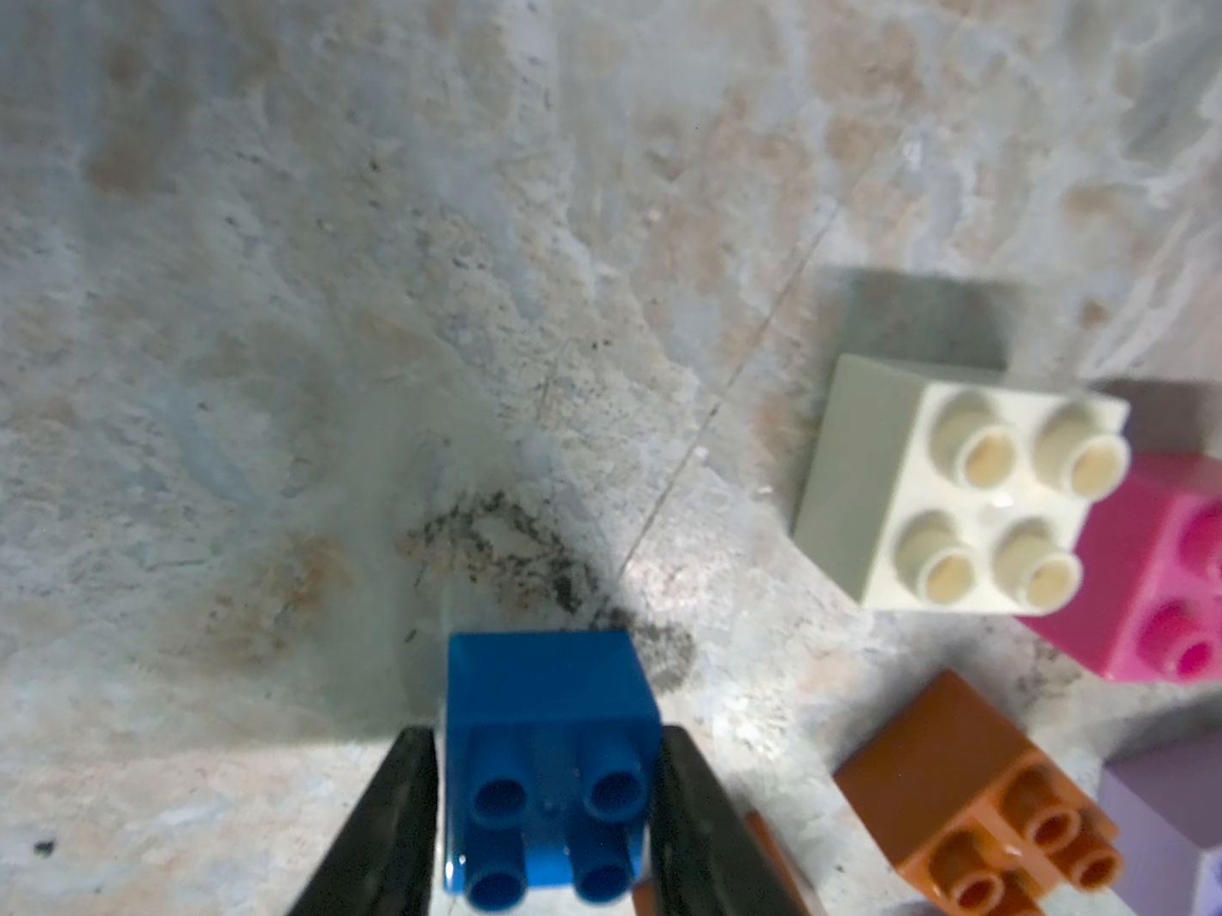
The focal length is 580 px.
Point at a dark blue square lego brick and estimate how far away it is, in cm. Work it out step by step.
Location: (551, 707)
Endpoints: (445, 771), (652, 771)
Size in the image = 652 − 445 = 207 px
Physical size ≈ 2.9 cm
Depth = focal length × physical size ÷ size in the image = 580 × 2.9 ÷ 207 = 8.1 cm
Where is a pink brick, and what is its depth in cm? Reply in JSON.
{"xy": [1213, 543], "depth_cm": 8.8}
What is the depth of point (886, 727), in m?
0.118
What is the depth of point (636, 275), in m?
0.088
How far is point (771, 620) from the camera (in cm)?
10.8
